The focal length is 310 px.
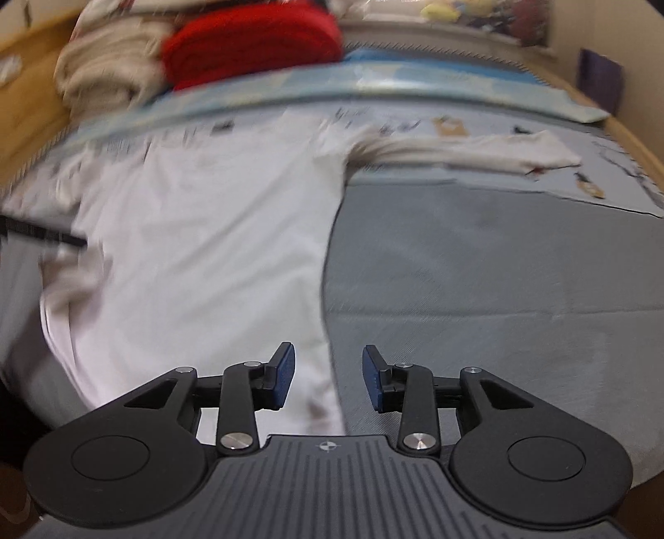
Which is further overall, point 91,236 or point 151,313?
point 91,236

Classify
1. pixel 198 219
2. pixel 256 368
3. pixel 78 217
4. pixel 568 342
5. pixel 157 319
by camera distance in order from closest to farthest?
1. pixel 256 368
2. pixel 568 342
3. pixel 157 319
4. pixel 198 219
5. pixel 78 217

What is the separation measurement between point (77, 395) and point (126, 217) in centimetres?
27.4

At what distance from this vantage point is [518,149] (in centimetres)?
43.6

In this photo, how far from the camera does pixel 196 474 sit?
4.5 cm

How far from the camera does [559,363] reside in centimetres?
20.9

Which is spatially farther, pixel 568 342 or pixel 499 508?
pixel 568 342

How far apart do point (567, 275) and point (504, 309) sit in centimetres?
10.7

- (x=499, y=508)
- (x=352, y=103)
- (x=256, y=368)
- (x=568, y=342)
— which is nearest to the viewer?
(x=499, y=508)

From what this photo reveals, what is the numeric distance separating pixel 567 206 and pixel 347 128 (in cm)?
37.8

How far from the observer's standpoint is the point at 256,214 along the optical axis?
35.4cm

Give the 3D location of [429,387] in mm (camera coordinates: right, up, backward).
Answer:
(29, -31, -82)

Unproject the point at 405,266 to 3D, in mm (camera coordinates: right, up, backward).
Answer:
(73, 12, -293)

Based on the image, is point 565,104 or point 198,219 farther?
point 565,104

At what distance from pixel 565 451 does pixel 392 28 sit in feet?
4.857

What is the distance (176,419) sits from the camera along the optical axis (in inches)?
2.42

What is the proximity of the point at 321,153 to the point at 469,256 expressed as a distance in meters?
0.256

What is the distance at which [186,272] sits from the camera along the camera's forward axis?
30.5cm

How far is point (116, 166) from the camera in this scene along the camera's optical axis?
51.4 cm

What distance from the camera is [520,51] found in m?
0.921

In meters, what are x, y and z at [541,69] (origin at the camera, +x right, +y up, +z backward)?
(0.915, 0.907, -0.868)

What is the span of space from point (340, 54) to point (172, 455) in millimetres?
1025

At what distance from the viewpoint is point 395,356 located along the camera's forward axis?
0.235 meters
